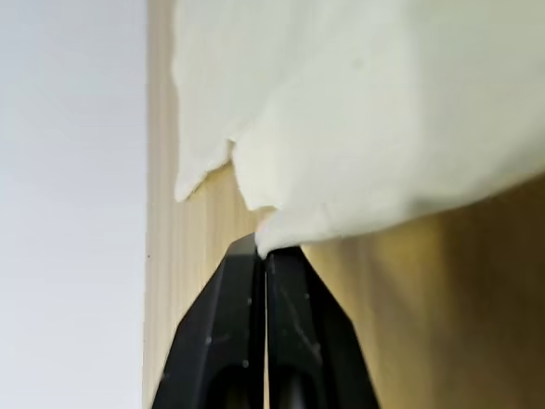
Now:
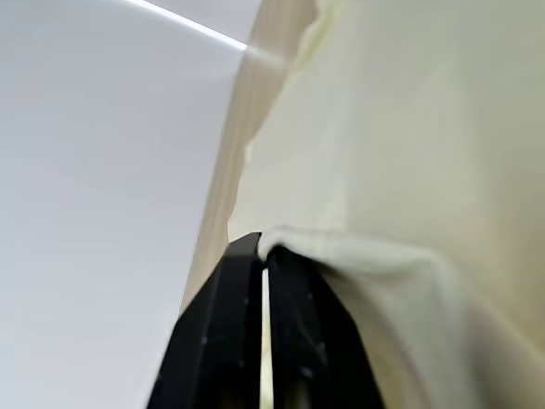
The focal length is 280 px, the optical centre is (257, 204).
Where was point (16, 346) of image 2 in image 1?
out of view
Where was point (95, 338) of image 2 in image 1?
[47, 227]
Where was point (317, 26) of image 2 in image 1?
out of view
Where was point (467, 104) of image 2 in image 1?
out of view
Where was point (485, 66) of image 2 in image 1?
out of view
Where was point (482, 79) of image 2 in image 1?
out of view
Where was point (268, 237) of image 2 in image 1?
on the gripper
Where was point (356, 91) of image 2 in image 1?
out of view
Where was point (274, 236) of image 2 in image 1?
on the gripper
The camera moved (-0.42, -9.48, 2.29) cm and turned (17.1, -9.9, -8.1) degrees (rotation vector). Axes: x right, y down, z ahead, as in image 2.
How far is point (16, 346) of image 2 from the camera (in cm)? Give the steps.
Same point in image 1: out of view, so can't triangulate
Depth ≈ 46.9 cm
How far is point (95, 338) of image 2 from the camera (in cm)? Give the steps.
Same point in image 1: (47, 227)
Lens distortion: small
Without the rotation = (47, 227) rotated by (-17.1, 9.9, 8.1) degrees = (99, 282)
Shift in y = 282 − 338 = -56 px
Pixels from centre = 282 − 204 = 78 px
Depth = (focal length × move down − pixels from centre × move ahead) ÷ shift = (280 × (-9.48) − 78 × 2.29) ÷ (-56) = (-2654.4 − 178.62) ÷ (-56) = -2833.02 ÷ (-56) = 50.6 cm
